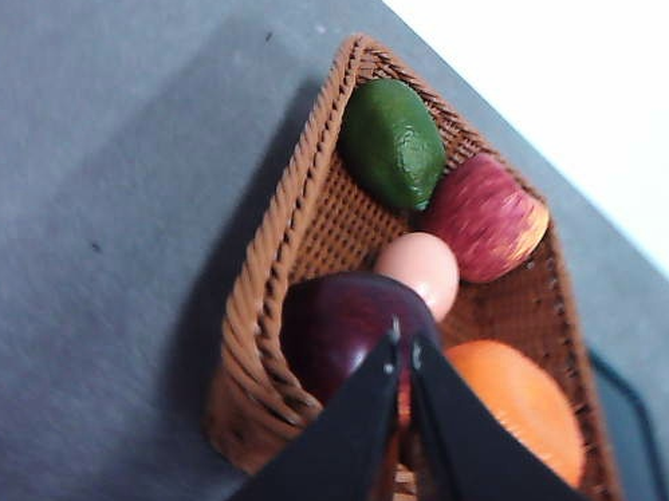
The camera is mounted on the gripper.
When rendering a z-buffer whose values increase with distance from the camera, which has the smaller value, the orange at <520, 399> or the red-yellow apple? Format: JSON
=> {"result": "the orange"}
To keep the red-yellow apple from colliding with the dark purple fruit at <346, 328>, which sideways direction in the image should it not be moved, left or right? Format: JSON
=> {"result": "left"}
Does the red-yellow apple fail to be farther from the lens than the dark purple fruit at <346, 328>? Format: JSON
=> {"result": "no"}
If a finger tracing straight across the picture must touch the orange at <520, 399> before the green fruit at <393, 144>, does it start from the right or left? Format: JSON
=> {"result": "right"}
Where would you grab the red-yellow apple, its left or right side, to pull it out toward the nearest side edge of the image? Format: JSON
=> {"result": "right"}
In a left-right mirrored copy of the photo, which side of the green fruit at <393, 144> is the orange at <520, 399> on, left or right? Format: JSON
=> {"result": "left"}
